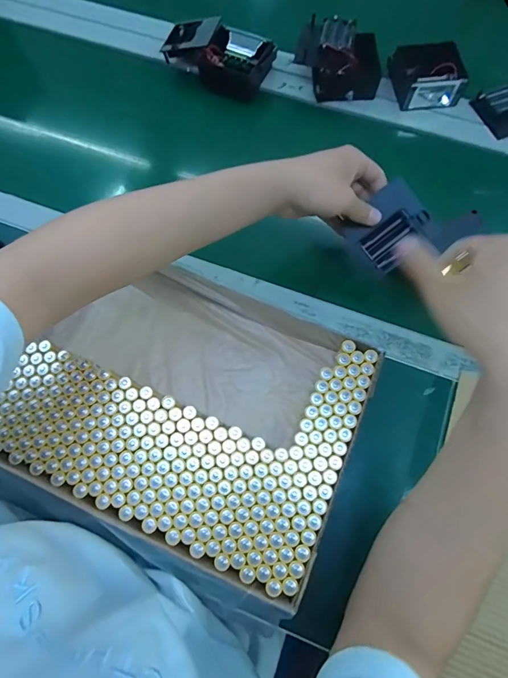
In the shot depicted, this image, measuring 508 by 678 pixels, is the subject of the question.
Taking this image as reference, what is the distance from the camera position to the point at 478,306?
9.92 inches

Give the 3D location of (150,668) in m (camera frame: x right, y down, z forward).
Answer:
(-0.064, 0.203, 0.230)

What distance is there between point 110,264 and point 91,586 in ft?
0.882

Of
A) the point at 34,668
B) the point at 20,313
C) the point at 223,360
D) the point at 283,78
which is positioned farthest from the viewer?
the point at 283,78

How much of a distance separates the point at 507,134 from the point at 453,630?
612 millimetres

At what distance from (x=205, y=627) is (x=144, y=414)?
20.5 cm

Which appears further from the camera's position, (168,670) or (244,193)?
(244,193)

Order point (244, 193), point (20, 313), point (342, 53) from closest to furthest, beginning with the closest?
1. point (20, 313)
2. point (244, 193)
3. point (342, 53)

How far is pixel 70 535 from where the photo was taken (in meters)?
0.334

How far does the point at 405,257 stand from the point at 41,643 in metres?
0.358

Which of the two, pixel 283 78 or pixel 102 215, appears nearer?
pixel 102 215

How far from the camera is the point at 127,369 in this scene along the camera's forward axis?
436 millimetres

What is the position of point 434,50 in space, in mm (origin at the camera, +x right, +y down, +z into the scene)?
(266, -426, 551)

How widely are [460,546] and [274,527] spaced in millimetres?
149

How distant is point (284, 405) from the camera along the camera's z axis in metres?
0.414

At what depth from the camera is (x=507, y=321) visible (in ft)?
0.793

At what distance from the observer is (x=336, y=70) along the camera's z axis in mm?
536

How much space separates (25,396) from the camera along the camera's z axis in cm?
38.3

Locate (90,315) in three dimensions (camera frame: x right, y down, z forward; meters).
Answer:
(-0.199, -0.028, 0.455)

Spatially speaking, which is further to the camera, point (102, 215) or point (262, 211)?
point (262, 211)

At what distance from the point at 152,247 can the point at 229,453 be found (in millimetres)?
209

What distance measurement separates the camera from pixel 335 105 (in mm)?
557

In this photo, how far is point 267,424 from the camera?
410 mm
